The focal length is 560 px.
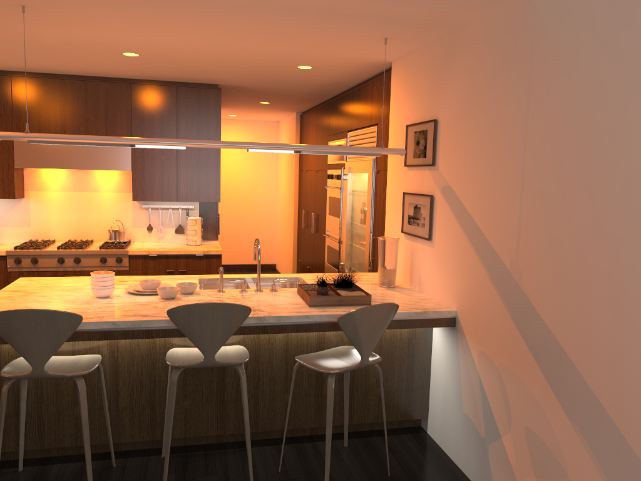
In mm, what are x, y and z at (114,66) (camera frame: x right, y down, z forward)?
(-1825, -1537, 4912)

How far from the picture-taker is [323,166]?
675 cm

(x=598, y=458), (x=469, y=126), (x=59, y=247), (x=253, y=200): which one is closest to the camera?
(x=598, y=458)

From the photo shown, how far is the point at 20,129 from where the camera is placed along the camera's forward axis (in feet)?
17.5

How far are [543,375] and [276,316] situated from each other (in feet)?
4.53

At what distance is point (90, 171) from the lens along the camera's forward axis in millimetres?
5811

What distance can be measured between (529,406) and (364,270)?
269cm

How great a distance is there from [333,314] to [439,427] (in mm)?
1106

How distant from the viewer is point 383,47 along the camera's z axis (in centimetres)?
388

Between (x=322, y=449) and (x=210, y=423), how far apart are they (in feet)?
2.33

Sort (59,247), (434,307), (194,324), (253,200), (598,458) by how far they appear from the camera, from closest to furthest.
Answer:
(598,458) → (194,324) → (434,307) → (59,247) → (253,200)

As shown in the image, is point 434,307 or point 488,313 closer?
point 488,313

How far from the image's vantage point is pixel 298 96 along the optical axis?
6437mm

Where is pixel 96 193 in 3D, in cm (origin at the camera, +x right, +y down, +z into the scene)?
(-236, -50, 585)

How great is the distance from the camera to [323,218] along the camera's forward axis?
6.72 m

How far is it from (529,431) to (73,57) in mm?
4328

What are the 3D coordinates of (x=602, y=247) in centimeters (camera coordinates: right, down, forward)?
(109, 3, 214)

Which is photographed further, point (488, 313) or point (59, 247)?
point (59, 247)

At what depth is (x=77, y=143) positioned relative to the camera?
3.25m

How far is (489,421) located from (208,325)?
5.14 ft

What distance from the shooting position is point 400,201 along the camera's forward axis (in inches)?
165

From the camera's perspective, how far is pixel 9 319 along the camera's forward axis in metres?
2.55

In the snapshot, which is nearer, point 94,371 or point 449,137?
point 94,371
